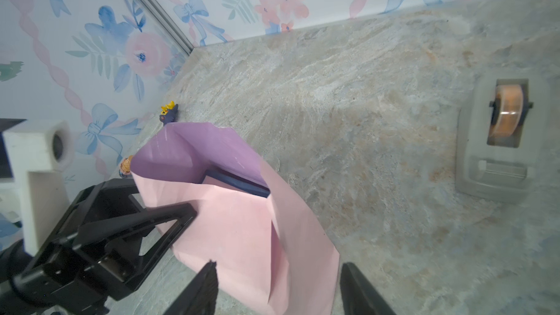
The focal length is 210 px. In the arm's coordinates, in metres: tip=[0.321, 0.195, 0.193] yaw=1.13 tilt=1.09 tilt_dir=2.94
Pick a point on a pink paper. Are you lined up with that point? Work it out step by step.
Pink paper: at (246, 238)
Spot straight below the gripper: (349, 289)
Offset right in the image ≈ -0.054 m
Offset up in the image ≈ 0.029 m
Image right, in the arm's axes = (cos(yaw), sin(yaw)) = (cos(1.13), sin(1.13)) = (0.427, 0.904)
Image up, in the arm's axes = (-sin(yaw), cos(yaw)) = (-0.904, 0.427)
Move = offset right × image right + offset up × image up = -0.054 × (0.427, 0.904) + 0.029 × (-0.904, 0.427) = (-0.049, -0.036) m
Target = tip + move = (0.321, 0.195) + (-0.049, -0.036) = (0.272, 0.159) m
Distance to move = √((-0.049)² + (-0.036)²) = 0.061 m
Lined up (within 0.02 m)? 0.061 ≥ 0.02, so no
